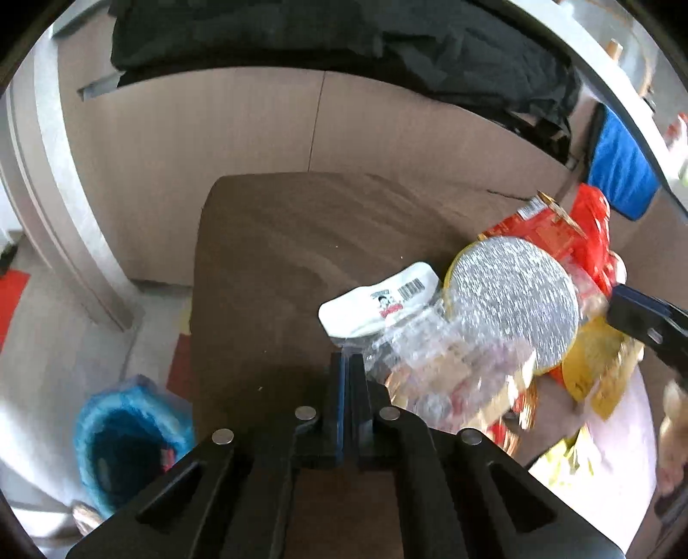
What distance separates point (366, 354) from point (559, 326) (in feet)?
0.445

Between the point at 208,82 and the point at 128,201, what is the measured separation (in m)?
0.305

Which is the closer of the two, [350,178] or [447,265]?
[447,265]

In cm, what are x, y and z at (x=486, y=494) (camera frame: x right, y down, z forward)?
(3.3, 4.8, 4.2)

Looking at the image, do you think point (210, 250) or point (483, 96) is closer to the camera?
point (210, 250)

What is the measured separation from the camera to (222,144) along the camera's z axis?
31.5 cm

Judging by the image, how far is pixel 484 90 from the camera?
226 mm

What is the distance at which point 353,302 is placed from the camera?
168mm

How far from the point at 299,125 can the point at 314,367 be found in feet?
1.023

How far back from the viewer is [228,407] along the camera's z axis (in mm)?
117

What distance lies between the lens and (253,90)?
0.830ft

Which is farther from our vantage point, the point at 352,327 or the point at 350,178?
the point at 350,178

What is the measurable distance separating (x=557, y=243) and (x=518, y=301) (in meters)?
0.075

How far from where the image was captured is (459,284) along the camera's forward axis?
17.1 centimetres

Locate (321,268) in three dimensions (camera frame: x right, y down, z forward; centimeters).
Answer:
(-1.6, -1.6, 18.0)

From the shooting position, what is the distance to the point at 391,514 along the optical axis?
0.318 feet

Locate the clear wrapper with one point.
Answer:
(413, 353)

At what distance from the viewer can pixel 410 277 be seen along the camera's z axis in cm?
18.9
